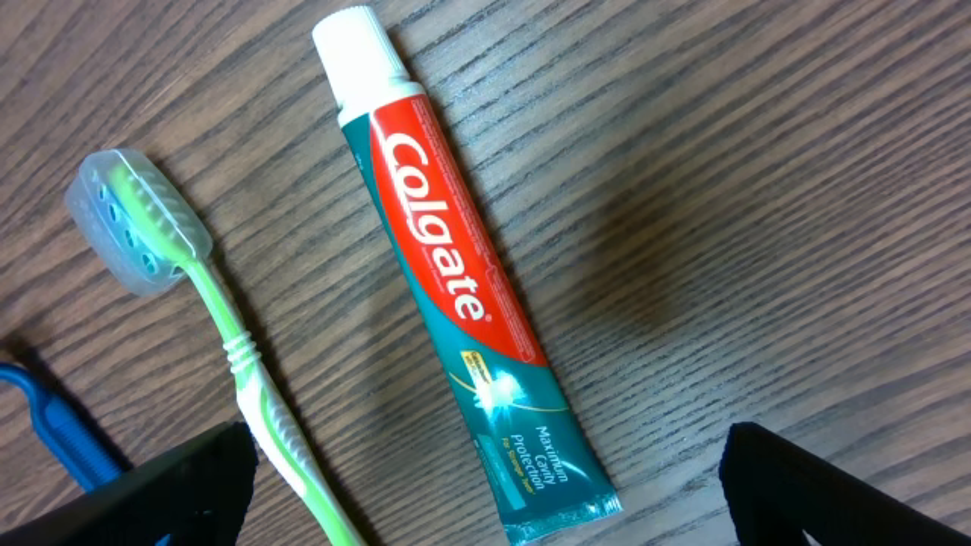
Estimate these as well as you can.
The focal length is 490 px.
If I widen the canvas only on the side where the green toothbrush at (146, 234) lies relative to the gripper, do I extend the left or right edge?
left
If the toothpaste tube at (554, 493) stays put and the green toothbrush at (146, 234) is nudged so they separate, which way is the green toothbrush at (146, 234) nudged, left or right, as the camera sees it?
left
